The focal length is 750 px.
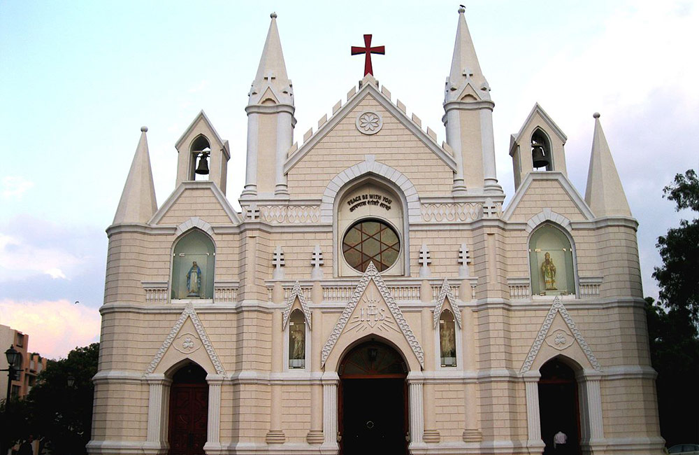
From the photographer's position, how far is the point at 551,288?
2147 centimetres

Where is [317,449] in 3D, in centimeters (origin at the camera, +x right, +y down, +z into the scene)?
(-85, 591, 1998)

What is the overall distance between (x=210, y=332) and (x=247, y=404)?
93.2 inches

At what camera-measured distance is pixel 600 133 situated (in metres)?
22.8

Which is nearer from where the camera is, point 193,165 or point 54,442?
point 193,165

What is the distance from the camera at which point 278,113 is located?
2317 cm

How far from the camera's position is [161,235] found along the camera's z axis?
72.4 feet

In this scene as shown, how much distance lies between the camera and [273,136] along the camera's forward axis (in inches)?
907

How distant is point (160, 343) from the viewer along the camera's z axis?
2106cm

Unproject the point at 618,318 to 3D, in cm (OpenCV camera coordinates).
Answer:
(742, 250, 2067)

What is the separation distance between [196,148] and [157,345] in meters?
6.32

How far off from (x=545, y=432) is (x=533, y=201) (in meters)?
6.61

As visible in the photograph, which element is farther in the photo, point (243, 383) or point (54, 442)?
point (54, 442)

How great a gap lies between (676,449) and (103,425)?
21.9m

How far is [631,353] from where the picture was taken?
2041 centimetres

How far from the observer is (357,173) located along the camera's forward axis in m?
22.3

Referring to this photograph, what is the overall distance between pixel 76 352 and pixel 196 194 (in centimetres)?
2398

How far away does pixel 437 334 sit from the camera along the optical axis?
818 inches

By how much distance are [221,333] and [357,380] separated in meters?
4.16

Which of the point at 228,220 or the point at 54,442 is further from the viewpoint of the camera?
the point at 54,442

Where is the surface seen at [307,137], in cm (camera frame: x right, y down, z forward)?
(-129, -274, 2286)
